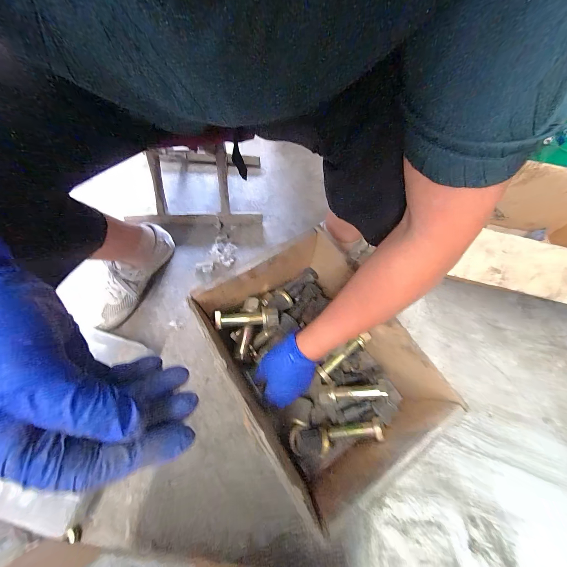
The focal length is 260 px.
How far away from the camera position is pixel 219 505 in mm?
455

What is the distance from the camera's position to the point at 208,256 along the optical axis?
632mm

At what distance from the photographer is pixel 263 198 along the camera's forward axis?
0.711 meters

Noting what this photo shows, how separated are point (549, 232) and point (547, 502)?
0.618 m

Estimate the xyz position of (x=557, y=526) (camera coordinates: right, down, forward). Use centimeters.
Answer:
(48.9, 43.5, 46.1)

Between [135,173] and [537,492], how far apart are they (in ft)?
3.652

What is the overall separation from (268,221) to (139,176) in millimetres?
362

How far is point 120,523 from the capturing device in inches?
17.25

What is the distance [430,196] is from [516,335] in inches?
24.46

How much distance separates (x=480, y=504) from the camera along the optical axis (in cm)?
47.1

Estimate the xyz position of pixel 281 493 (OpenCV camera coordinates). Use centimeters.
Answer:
(-0.3, 38.6, 47.4)

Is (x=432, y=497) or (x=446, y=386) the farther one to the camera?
(x=432, y=497)

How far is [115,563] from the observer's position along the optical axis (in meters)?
0.254

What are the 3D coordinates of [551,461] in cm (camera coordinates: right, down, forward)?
(51.8, 34.6, 50.0)

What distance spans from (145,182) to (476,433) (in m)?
0.970

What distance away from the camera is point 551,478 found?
0.493m

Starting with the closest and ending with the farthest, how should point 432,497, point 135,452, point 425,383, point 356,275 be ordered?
point 135,452 → point 356,275 → point 425,383 → point 432,497

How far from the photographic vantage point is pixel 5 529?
1.371ft

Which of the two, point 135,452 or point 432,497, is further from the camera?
point 432,497

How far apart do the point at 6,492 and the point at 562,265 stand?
3.272 feet

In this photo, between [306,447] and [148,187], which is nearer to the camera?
[306,447]

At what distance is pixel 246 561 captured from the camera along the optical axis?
408 mm

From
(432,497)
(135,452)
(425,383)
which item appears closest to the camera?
(135,452)
